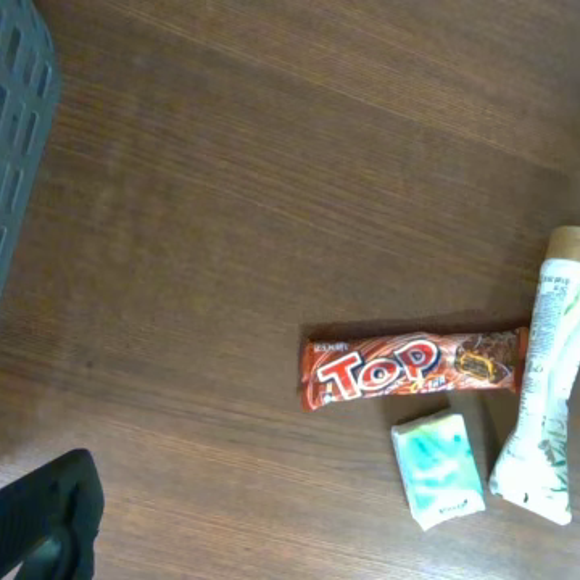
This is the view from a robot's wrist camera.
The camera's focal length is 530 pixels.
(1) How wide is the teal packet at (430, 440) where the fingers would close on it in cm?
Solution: 5.4 centimetres.
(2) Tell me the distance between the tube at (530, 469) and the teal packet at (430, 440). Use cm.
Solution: 7.4 centimetres.
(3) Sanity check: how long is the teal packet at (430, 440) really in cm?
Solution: 7.7 centimetres.
